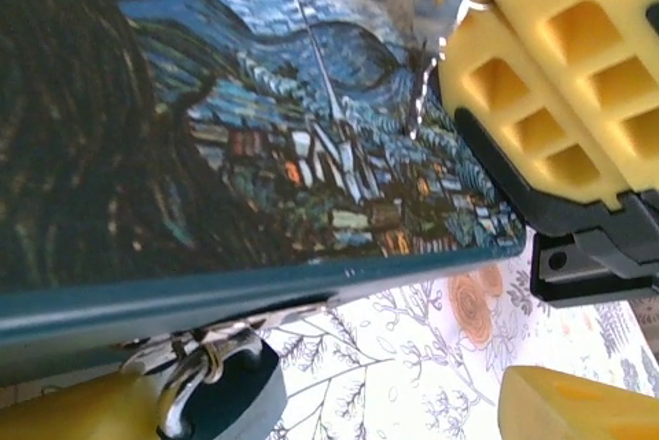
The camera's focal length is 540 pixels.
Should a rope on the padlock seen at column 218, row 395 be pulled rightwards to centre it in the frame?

Yes.

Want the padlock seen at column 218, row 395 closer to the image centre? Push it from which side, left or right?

Left.

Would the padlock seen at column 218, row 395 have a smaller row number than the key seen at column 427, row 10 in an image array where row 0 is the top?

No.

